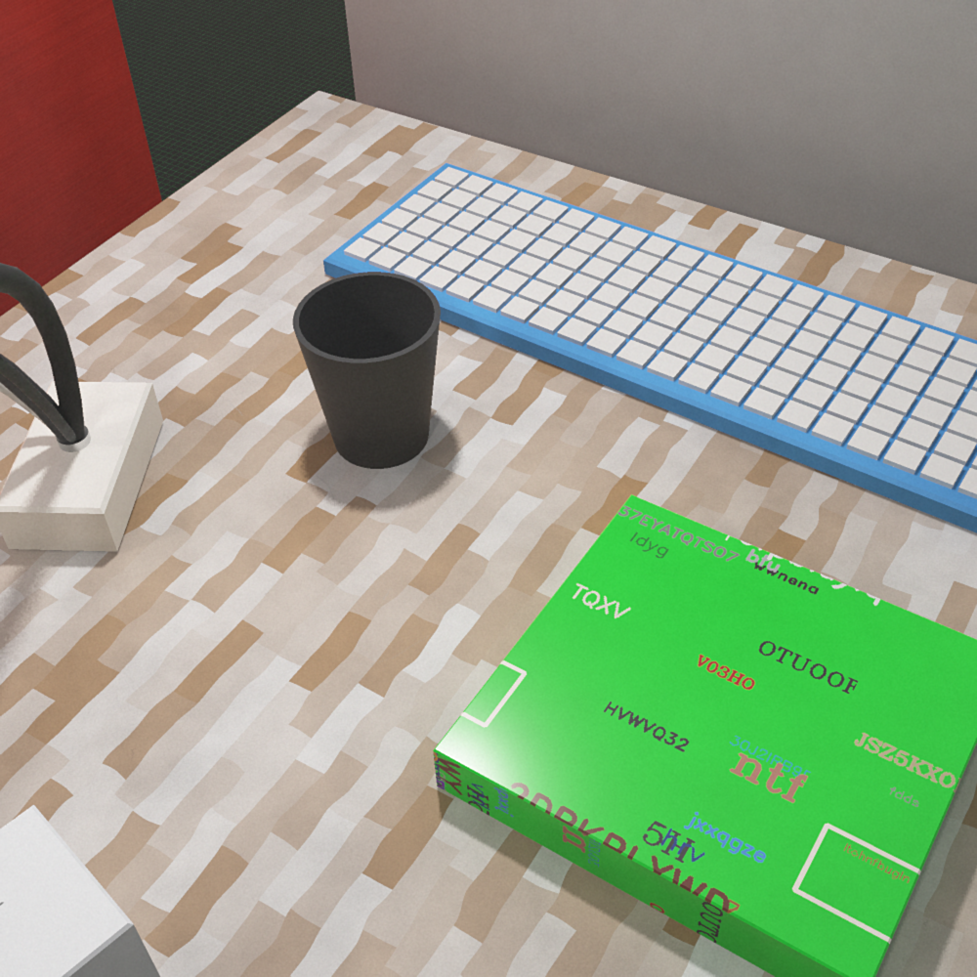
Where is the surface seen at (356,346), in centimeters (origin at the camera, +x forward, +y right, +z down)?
(65.4, -7.0, -7.5)

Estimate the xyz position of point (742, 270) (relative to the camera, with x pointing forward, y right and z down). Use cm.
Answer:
(73.2, 14.9, -12.8)

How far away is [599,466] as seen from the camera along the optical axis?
0.645m

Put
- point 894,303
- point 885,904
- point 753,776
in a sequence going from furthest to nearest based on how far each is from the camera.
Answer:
point 894,303 → point 753,776 → point 885,904

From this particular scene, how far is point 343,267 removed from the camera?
2.472ft

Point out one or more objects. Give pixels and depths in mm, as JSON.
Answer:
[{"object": "cup", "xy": [373, 390], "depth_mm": 599}]

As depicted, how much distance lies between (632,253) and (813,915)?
42.7 centimetres

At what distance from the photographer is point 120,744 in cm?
53.4

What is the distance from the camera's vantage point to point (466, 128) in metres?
0.956

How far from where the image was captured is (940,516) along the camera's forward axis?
60.9 centimetres

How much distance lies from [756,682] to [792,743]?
0.031m

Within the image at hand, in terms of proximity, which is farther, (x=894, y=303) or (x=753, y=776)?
(x=894, y=303)

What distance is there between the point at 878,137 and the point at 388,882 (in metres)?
0.554

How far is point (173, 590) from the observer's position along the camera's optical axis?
23.39 inches

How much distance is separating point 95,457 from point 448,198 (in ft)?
0.981

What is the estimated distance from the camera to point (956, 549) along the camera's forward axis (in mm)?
598

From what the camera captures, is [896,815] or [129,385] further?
[129,385]

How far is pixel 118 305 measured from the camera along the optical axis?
2.473 feet
